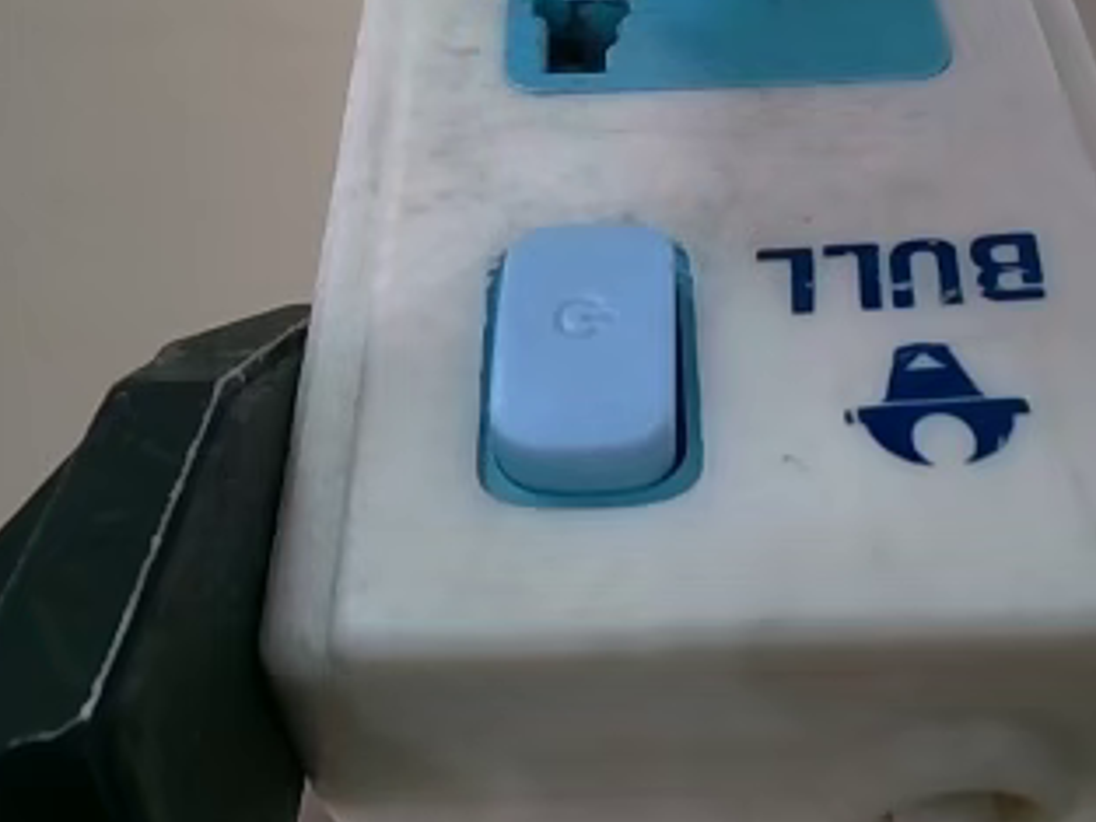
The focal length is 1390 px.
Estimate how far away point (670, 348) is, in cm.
8.0
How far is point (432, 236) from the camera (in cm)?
9.1
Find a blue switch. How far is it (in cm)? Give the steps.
Location: (583, 383)
Endpoints: (491, 360), (677, 360)
Apparent size = 677 - 491 = 186 px
Physical size ~ 1.1 cm
Distance = focal length * physical size / apparent size = 1390 * 1.1 / 186 = 8.2 cm
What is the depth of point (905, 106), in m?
0.098
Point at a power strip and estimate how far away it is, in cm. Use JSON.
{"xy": [947, 550], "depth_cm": 7.5}
